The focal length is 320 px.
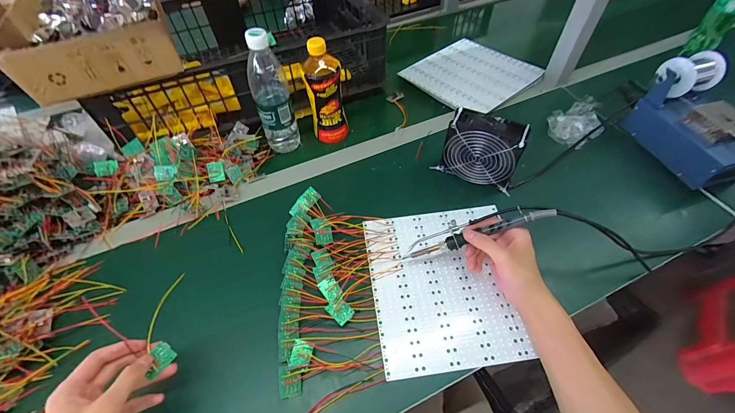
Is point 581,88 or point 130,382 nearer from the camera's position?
point 130,382

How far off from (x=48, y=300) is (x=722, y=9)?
1371 mm

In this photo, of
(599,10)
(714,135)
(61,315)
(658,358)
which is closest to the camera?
(61,315)

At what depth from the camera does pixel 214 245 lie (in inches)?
21.01

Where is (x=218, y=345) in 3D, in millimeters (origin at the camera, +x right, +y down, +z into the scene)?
(-207, 194, 452)

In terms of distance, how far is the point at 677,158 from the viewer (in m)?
0.561

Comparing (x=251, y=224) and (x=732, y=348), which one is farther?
(x=732, y=348)

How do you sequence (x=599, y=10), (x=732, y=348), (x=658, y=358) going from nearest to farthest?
(x=599, y=10), (x=732, y=348), (x=658, y=358)

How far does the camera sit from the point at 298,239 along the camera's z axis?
50.8 centimetres

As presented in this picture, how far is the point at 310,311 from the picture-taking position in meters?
0.452

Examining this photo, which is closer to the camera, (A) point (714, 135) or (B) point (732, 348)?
(A) point (714, 135)

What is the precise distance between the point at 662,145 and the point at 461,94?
37.5cm

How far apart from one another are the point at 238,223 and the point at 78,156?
0.350m

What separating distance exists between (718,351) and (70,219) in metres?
1.687

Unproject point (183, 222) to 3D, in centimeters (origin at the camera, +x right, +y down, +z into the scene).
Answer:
(-31.1, 2.8, 54.7)

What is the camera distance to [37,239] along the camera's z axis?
1.618 ft

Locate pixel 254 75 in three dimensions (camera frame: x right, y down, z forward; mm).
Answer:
(-186, -216, 533)

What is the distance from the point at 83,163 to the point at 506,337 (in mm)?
784

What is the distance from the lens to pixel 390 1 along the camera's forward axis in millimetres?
965

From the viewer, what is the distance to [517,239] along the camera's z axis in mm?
443

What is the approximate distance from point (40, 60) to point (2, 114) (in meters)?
0.309

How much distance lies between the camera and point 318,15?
37.99 inches

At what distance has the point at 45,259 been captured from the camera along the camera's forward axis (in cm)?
50.3
